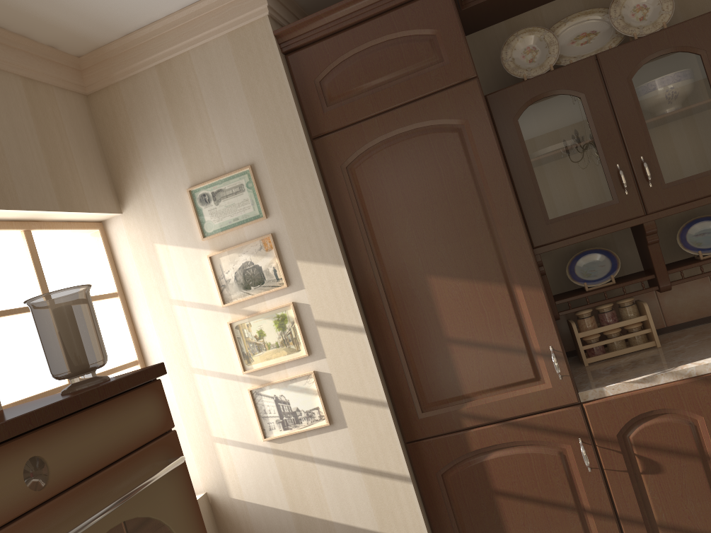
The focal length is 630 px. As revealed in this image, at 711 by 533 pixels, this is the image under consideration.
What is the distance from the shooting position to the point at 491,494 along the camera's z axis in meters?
2.12

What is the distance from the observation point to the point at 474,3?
232cm

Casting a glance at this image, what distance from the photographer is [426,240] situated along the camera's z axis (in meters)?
2.13

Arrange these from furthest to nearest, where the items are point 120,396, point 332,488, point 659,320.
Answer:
point 659,320, point 332,488, point 120,396

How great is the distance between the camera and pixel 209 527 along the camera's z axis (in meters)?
2.32

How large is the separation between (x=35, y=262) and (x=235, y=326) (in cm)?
69

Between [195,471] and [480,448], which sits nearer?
[480,448]

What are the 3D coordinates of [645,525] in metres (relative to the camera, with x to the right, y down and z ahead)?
(0.92, 0.83, 2.00)

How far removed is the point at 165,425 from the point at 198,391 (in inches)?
35.6

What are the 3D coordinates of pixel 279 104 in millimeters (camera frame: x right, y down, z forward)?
(-267, -568, 2195)

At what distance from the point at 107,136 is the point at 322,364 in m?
1.19

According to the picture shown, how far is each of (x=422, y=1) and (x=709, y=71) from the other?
101 cm

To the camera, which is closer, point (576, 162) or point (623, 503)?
point (623, 503)

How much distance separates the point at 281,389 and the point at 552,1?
6.14 feet

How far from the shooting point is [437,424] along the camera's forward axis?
215 centimetres

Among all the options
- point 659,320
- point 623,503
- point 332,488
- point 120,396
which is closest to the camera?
point 120,396

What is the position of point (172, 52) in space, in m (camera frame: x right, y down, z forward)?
(-0.67, -0.78, 2.28)

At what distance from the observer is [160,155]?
2328 mm

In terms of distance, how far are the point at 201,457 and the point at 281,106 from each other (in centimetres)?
133

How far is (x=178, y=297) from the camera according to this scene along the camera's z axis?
7.69ft

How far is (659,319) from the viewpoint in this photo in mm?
2499

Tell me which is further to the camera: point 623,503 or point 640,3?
point 640,3

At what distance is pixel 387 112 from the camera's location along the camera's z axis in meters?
2.14
